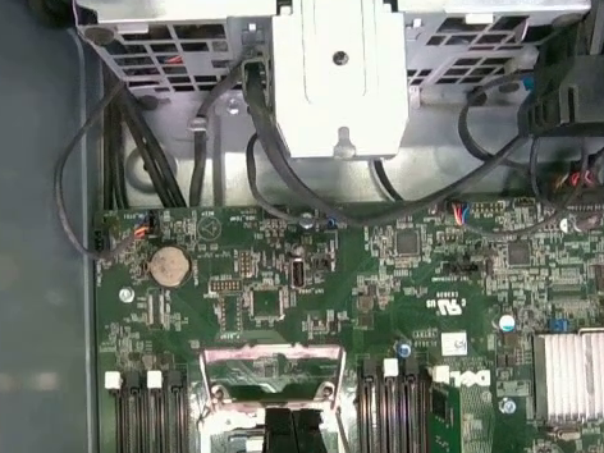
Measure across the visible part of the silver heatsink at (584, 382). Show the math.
Physical size: about 4.3 cm
Opposite edges: (582, 334), (586, 420)
Apparent size = sqrt((586 - 582)^2 + (420 - 334)^2) = 86 px
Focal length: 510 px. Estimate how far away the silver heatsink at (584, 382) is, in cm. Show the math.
Distance from the camera = focal length * physical size / apparent size = 510 * 4.3 / 86 = 25.5 cm
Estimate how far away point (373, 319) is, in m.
0.261
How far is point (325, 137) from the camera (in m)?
0.183
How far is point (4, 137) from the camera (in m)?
0.174
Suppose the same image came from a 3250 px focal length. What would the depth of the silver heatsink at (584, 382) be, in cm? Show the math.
Distance from the camera = focal length * physical size / apparent size = 3250 * 4.3 / 86 = 162.5 cm
